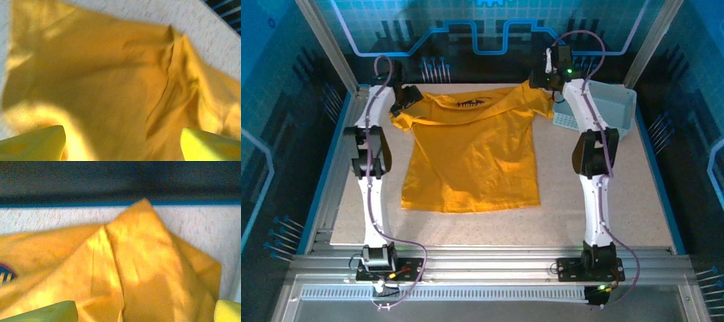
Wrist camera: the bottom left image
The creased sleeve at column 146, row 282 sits 0.123 m from the gripper's fingertips.
